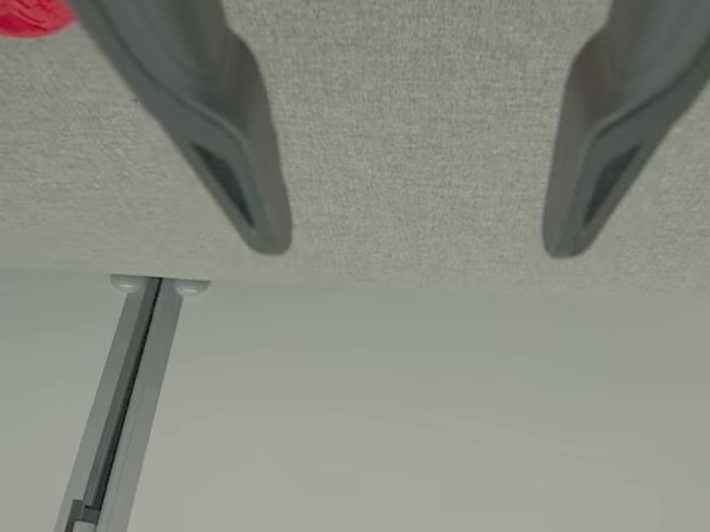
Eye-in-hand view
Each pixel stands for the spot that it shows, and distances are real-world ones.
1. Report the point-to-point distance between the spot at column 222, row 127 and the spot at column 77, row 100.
24.3 cm
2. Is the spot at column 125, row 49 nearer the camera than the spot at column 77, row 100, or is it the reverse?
the spot at column 125, row 49
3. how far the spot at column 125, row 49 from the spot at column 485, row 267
35.8 cm
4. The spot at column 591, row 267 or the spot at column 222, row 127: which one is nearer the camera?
the spot at column 222, row 127
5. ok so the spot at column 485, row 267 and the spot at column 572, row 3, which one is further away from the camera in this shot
the spot at column 485, row 267
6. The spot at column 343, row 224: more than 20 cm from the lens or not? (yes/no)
yes
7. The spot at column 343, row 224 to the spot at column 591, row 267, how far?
15.5 cm
